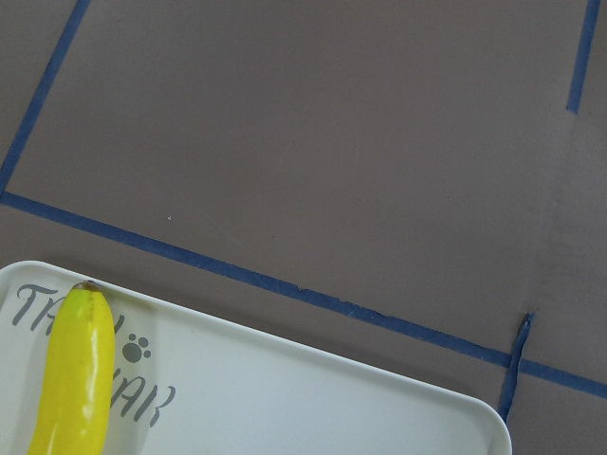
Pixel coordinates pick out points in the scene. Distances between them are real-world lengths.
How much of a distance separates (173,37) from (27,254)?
0.656ft

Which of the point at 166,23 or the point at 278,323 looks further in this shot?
the point at 166,23

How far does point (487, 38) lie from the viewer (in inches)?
14.34

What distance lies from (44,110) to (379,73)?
26.4 cm

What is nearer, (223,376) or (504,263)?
(223,376)

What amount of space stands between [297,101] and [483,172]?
6.14 inches

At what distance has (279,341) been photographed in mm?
310

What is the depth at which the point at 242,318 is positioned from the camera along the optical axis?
0.32 meters

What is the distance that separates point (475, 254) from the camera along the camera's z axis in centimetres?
33.4

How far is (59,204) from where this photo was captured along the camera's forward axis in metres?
0.33

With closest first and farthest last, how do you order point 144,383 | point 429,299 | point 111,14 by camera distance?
point 144,383 → point 429,299 → point 111,14

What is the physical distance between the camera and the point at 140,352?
0.31 meters

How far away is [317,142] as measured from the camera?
13.52 inches

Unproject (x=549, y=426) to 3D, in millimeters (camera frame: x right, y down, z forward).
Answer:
(177, 141, 316)

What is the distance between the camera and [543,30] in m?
0.37

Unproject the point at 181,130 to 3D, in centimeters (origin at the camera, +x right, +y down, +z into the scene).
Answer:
(-9.4, -7.7, 34.0)

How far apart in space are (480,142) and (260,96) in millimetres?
178

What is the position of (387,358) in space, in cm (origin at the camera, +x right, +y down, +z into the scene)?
(6.0, 9.3, 31.9)

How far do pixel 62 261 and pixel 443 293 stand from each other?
0.28 metres

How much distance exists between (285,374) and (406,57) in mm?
265

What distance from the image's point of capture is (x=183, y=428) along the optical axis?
11.90 inches

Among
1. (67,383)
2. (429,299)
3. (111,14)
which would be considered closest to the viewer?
(67,383)

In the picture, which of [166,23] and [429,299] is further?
[166,23]
